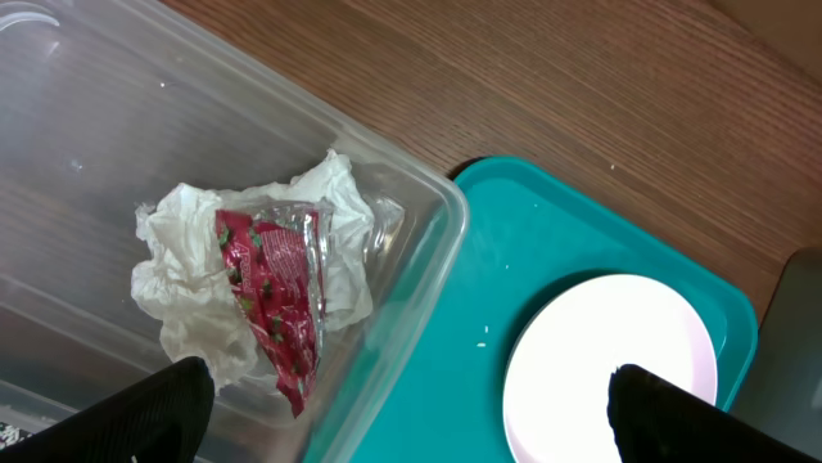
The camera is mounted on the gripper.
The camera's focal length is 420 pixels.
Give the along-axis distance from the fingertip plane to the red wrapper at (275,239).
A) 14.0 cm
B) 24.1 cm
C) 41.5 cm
A)
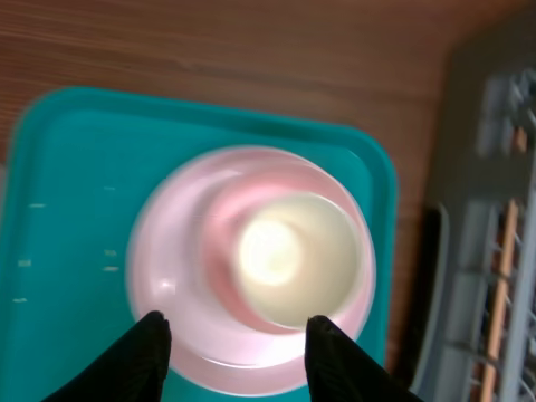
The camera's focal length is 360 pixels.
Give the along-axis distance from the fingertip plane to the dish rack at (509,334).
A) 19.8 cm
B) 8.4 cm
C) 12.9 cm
B)
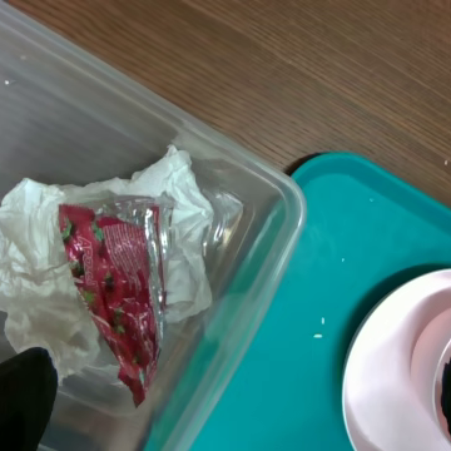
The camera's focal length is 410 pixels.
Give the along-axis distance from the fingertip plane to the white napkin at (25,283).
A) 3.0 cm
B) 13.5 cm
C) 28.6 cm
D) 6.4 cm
B)
